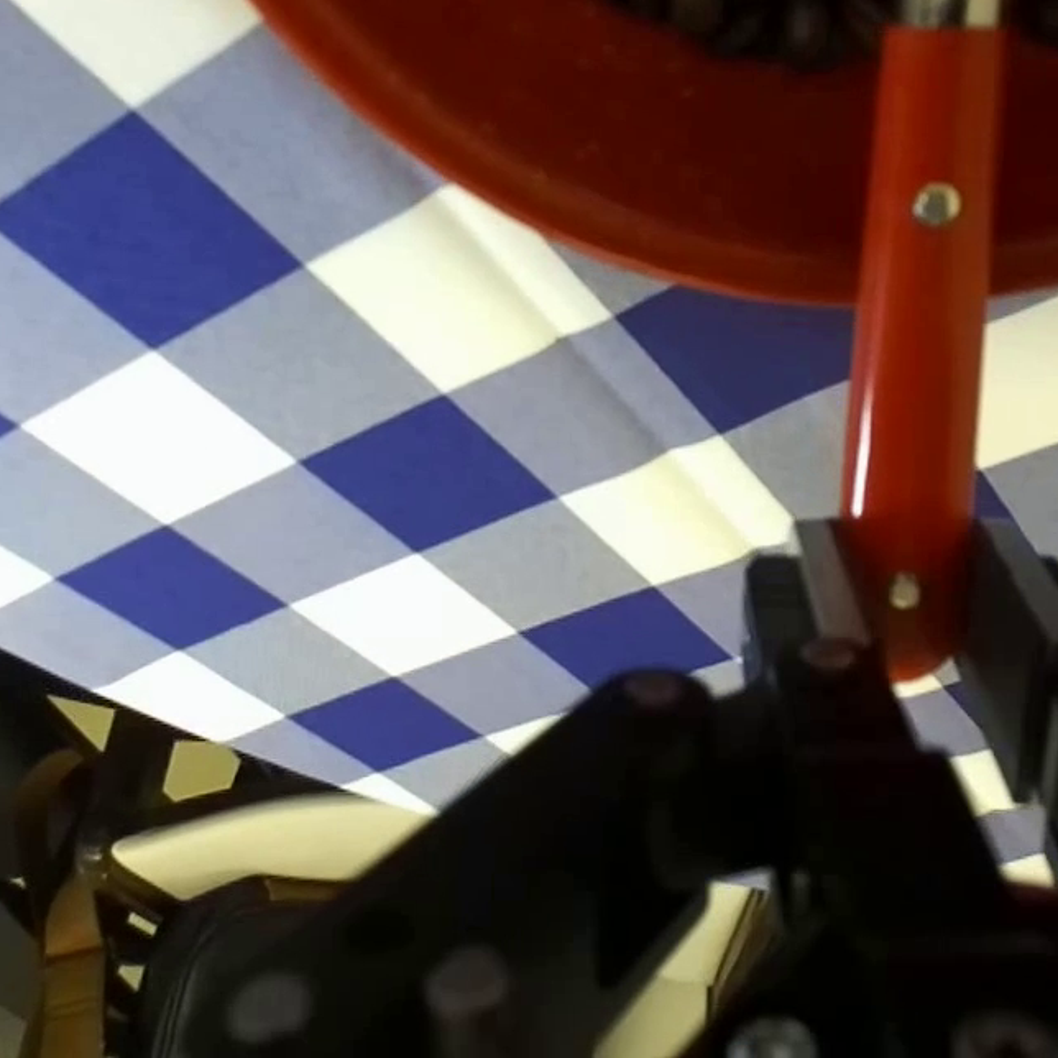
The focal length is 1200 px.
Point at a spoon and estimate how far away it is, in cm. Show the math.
Location: (922, 319)
Edge pixels: (859, 271), (987, 281)
Size in the image = √((987 - 859)² + (281 - 271)²) = 128 px
True size ≈ 1.6 cm
Distance from the camera = focal length × true size / size in the image = 1200 × 1.6 / 128 = 15.0 cm
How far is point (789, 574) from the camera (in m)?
0.157
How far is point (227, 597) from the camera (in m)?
0.319
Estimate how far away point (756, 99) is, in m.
0.172
